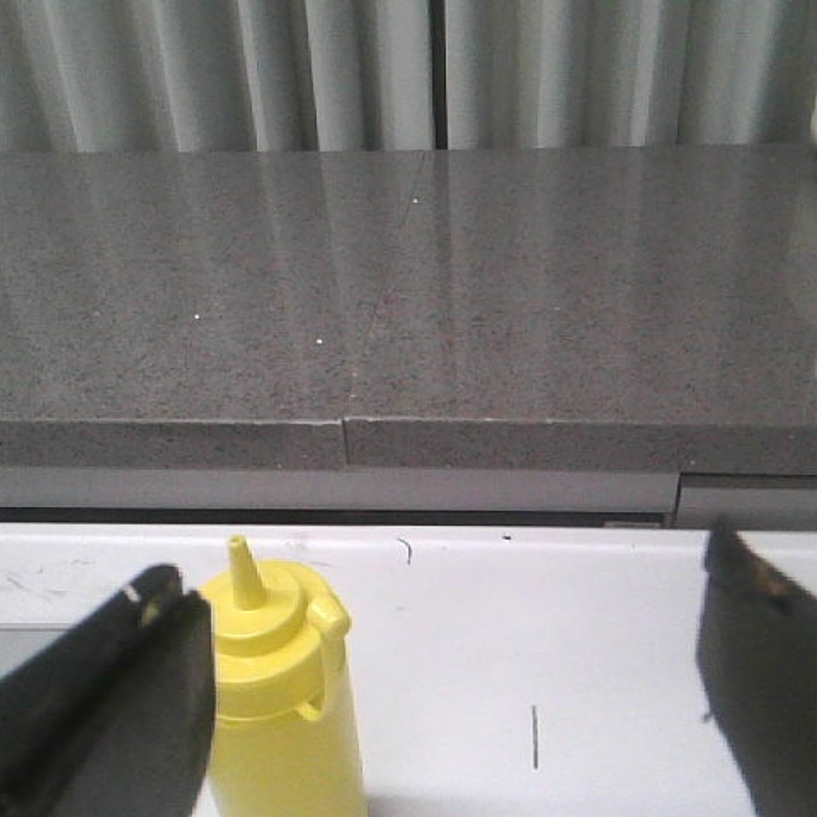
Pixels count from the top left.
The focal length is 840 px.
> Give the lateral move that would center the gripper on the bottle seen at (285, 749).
Left by 5.8 cm.
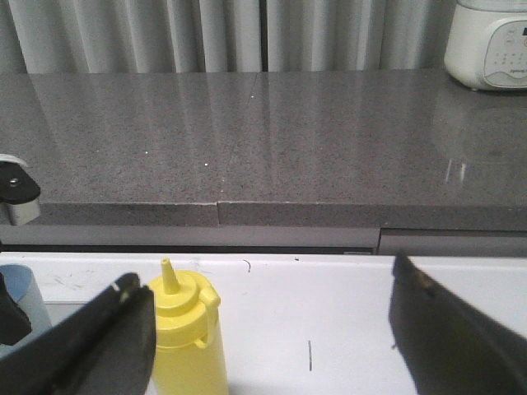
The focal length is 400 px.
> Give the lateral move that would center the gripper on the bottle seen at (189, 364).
Left by 5.8 cm.
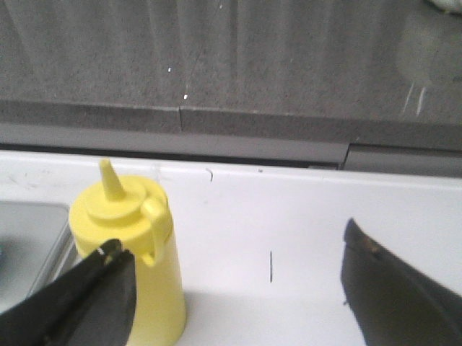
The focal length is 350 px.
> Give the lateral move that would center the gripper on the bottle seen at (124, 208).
Left by 6.5 cm.
